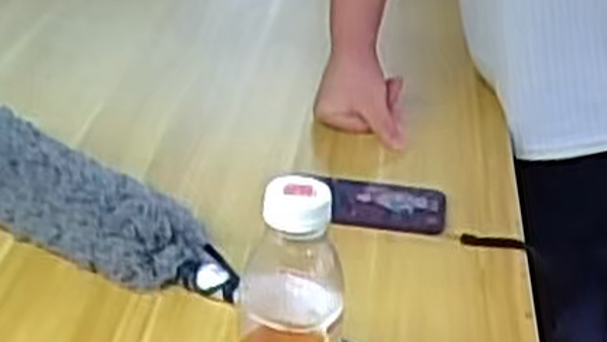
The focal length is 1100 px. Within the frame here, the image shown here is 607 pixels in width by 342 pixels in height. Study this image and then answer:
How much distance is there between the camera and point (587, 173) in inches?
49.45

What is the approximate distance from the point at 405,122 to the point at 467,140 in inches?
3.89

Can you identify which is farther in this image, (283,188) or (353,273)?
(353,273)

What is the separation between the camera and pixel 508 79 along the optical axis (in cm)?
121.0

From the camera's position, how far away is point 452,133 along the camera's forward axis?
4.035 ft

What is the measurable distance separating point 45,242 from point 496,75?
1.847 feet

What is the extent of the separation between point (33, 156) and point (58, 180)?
0.03m

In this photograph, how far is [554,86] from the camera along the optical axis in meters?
1.22

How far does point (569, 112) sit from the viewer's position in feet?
4.07

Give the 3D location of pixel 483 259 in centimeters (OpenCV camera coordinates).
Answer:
(16.7, 8.2, 101.6)

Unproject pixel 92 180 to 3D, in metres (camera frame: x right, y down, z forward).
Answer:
(-0.178, 0.008, 0.936)

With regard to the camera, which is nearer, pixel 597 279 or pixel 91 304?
pixel 91 304

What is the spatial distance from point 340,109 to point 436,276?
238mm

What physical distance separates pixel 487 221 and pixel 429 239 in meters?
0.26

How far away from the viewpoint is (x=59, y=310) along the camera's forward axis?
872 millimetres

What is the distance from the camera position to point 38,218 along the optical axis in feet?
3.04

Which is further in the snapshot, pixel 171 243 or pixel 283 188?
pixel 171 243

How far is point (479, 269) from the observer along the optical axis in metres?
1.03

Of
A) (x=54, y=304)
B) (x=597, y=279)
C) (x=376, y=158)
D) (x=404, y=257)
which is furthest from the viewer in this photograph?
(x=597, y=279)

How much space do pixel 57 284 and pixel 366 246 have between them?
0.28 metres

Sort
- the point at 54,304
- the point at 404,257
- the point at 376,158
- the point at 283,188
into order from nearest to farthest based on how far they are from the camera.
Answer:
1. the point at 283,188
2. the point at 54,304
3. the point at 404,257
4. the point at 376,158

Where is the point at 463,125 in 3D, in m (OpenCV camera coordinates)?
(0.184, -0.053, 1.262)

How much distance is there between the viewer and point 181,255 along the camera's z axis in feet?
3.00
